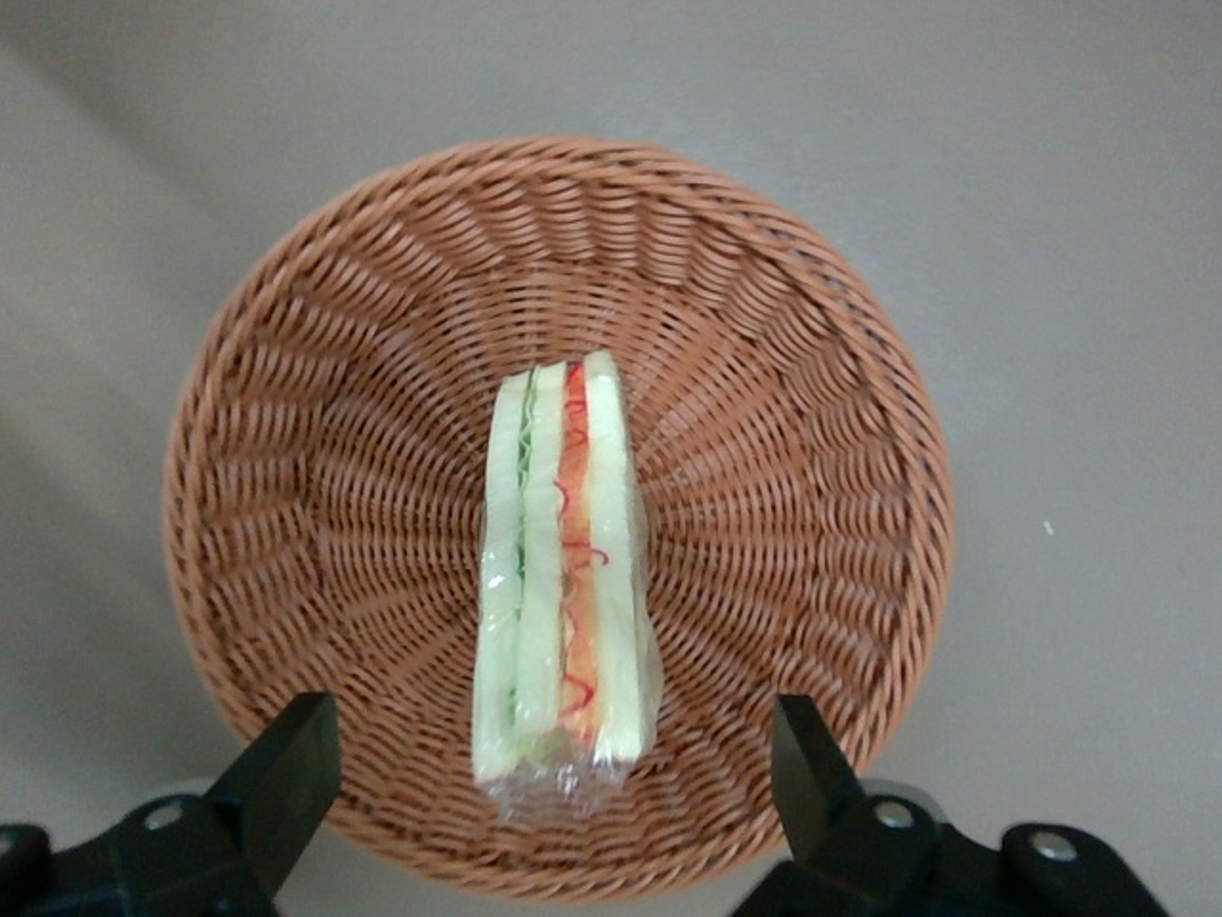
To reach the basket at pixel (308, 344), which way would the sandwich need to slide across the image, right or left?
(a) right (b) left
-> (b)
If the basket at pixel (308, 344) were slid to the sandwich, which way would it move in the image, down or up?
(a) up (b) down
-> (b)
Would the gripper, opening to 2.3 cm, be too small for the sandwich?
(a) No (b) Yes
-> (b)
